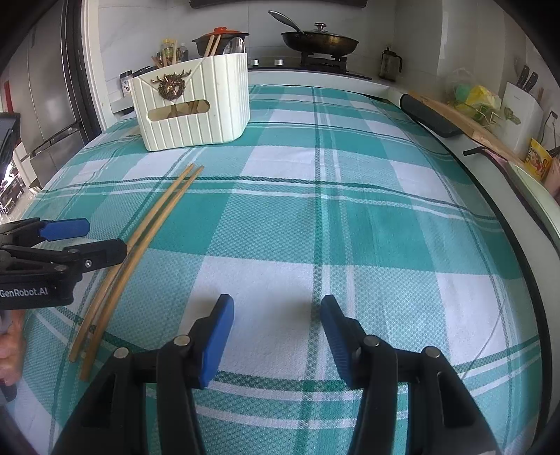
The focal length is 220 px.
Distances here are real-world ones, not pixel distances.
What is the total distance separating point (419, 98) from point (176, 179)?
21.80 inches

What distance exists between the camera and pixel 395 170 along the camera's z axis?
226 millimetres

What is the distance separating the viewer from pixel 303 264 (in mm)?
144

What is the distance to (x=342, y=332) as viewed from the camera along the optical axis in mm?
82

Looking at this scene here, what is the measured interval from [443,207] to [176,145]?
0.35 m

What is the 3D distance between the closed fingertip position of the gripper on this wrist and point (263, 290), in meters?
0.01

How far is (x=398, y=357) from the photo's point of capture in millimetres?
66

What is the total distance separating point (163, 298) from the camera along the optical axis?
126mm

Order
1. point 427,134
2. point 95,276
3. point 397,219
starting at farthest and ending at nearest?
point 427,134 > point 397,219 > point 95,276

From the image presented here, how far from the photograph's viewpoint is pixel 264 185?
20.1 cm

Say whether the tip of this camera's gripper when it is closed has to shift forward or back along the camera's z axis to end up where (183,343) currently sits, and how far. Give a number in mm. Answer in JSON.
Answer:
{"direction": "back", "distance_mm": 58}

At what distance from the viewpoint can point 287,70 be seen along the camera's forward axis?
1.718 ft

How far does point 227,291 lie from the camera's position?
13.1 centimetres

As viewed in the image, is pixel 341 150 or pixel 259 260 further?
pixel 341 150

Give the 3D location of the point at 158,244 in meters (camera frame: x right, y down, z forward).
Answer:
(-0.095, 0.002, 0.155)

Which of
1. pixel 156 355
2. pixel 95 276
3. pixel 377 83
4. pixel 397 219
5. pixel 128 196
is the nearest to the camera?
pixel 156 355

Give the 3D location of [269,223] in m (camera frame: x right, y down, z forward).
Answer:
(-0.005, -0.015, 0.168)

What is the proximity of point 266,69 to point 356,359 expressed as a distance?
2.552ft

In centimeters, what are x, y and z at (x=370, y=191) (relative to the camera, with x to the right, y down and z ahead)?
(9.4, -5.0, 19.5)

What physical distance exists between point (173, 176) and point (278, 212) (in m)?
0.14

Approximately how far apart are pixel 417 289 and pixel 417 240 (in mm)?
49

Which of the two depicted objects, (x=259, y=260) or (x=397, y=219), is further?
(x=397, y=219)

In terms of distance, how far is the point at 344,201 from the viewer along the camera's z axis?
185 millimetres

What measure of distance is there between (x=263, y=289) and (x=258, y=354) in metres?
0.04

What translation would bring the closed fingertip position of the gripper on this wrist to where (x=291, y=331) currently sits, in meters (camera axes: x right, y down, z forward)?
(0.008, 0.014, -0.015)

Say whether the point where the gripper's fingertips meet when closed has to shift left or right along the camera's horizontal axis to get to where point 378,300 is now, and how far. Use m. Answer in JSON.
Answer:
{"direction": "right", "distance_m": 0.065}

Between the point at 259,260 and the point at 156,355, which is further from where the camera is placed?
the point at 259,260
